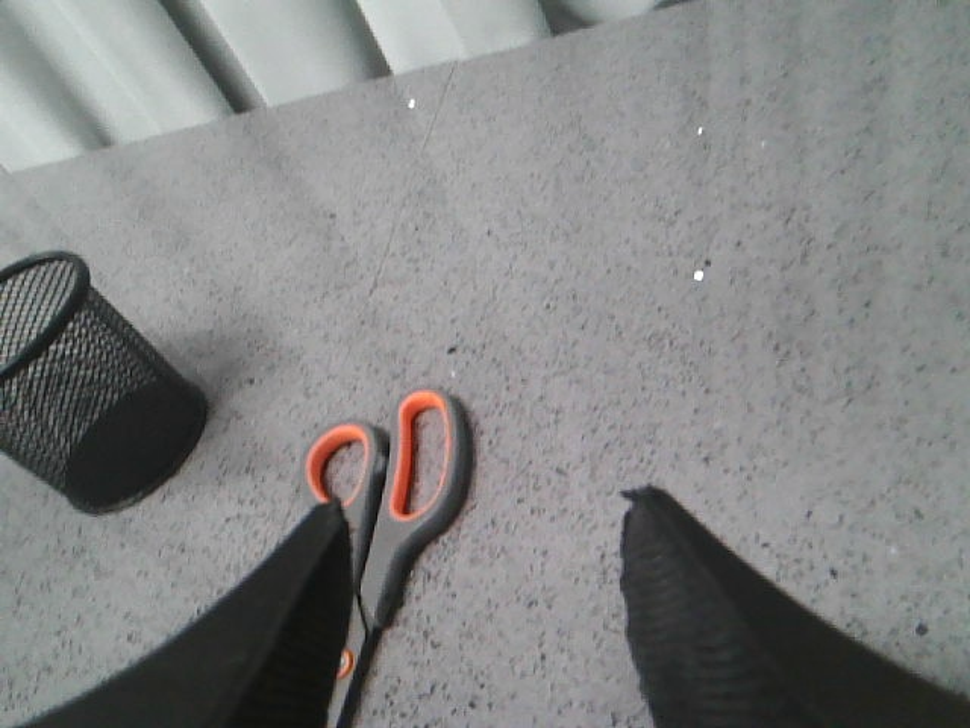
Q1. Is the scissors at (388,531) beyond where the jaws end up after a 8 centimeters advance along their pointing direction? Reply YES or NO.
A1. YES.

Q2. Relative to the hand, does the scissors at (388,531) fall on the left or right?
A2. Left.

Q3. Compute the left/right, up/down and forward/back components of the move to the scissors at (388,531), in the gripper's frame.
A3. 3.9 centimeters to the left, 9.9 centimeters down and 15.1 centimeters forward.

